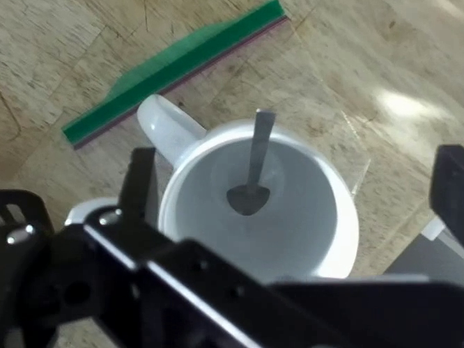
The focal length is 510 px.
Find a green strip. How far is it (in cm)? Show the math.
Location: (189, 54)
Edges: (63, 132), (277, 0)
Size in the image = √((277 - 63)² + (132 - 0)²) = 251 px
True size ≈ 16.6 cm
Distance from the camera = focal length × true size / size in the image = 510 × 16.6 / 251 = 33.7 cm
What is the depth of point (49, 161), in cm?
34.6
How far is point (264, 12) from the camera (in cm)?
33.0
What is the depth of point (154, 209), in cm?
14.1
